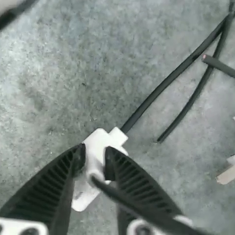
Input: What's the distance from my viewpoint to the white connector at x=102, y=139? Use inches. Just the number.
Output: 5.2
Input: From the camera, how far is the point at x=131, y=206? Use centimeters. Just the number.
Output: 8.3
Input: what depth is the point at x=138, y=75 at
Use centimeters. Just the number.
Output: 15.6
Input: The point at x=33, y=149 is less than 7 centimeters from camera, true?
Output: No.
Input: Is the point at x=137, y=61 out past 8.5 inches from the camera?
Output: No.
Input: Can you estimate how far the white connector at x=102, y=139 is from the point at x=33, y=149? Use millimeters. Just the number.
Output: 59
